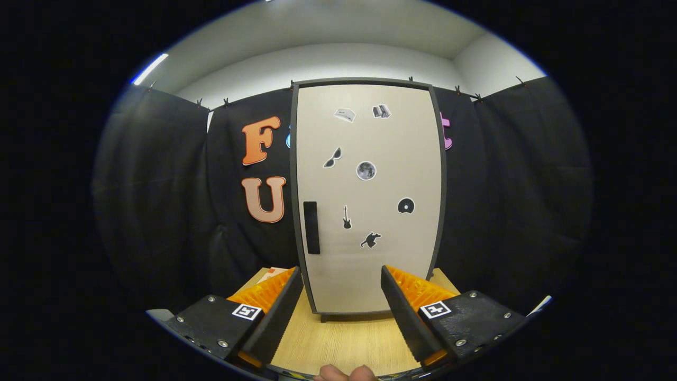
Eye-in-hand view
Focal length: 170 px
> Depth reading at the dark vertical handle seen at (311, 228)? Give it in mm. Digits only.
369
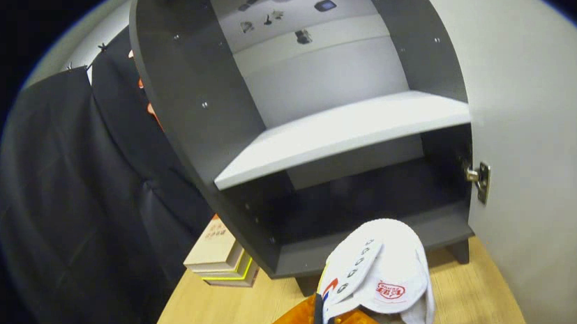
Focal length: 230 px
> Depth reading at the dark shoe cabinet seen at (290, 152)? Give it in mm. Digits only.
265
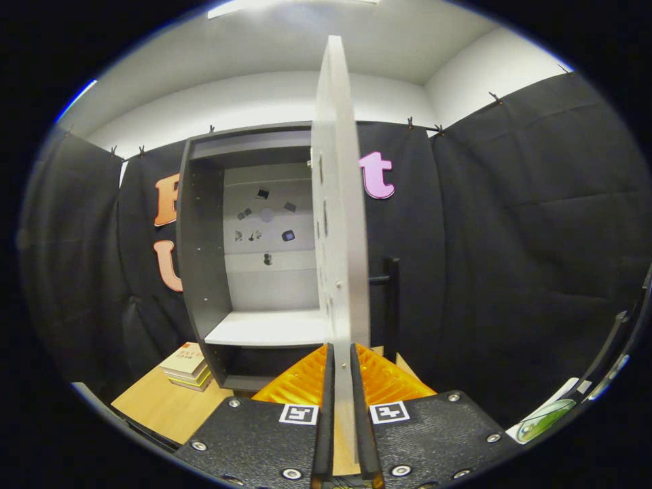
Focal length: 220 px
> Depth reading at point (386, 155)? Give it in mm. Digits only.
950
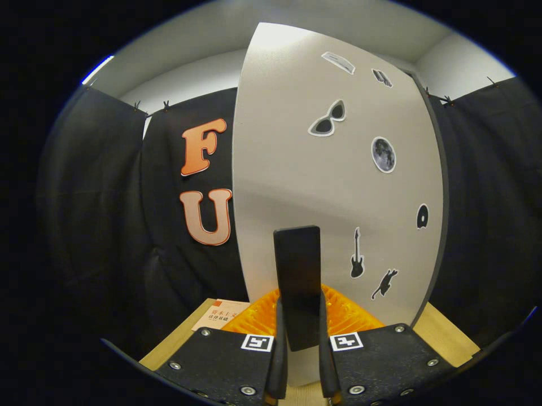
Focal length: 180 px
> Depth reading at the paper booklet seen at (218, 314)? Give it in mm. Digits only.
538
